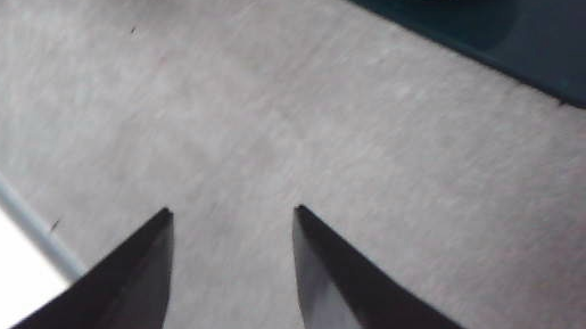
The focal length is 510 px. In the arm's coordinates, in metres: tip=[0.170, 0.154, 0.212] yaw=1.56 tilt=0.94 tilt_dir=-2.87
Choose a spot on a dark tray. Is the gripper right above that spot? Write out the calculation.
Dark tray: at (519, 23)
Where the gripper would land: (351, 319)
Gap right in the picture ~ 0.120 m
Gap up in the picture ~ 0.163 m
Picture right, in the arm's axes = (cos(yaw), sin(yaw)) = (cos(1.56), sin(1.56)) = (0.011, 1.000)
Picture up, in the arm's axes = (-sin(yaw), cos(yaw)) = (-1.000, 0.011)
Move = gap right * picture right + gap up * picture up = 0.120 * (0.011, 1.000) + 0.163 * (-1.000, 0.011) = (-0.162, 0.122) m
New position = tip + move = (0.170, 0.154) + (-0.162, 0.122) = (0.008, 0.276) m
Length of the move = sqrt((-0.162)**2 + 0.122**2) = 0.203 m
Lined up (within 0.02 m)? 0.203 >= 0.02, so no
